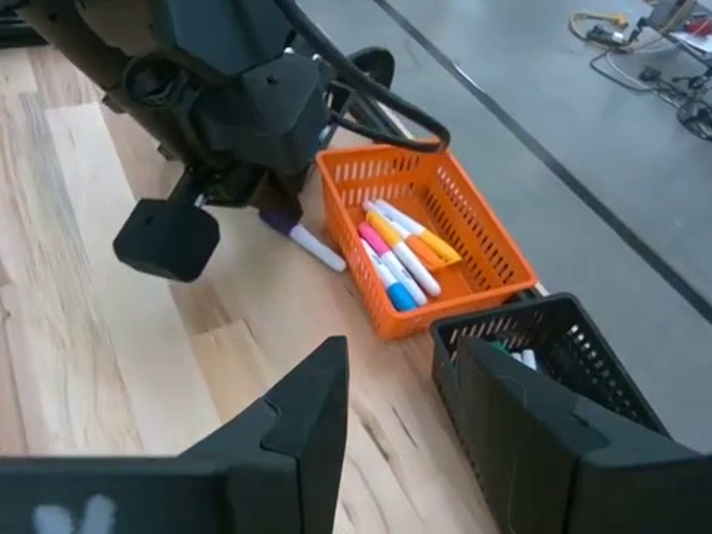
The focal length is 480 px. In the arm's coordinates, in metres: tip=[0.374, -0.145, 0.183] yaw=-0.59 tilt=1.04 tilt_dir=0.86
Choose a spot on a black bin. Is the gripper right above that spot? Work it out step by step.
Black bin: at (577, 356)
Spot straight below the gripper: (302, 524)
Gap right in the picture ≈ 0.173 m
Gap up in the picture ≈ 0.100 m
Picture right, in the arm's axes = (cos(yaw), sin(yaw)) = (cos(-0.59), sin(-0.59)) = (0.831, -0.556)
Picture up, in the arm's axes = (-sin(yaw), cos(yaw)) = (0.556, 0.831)
Move = gap right × picture right + gap up × picture up = 0.173 × (0.831, -0.556) + 0.100 × (0.556, 0.831) = (0.199, -0.013) m
Target = tip + move = (0.374, -0.145) + (0.199, -0.013) = (0.573, -0.158) m
Length of the move = √(0.199² + (-0.013)²) = 0.199 m
Lined up (within 0.02 m)? 0.199 ≥ 0.02, so no
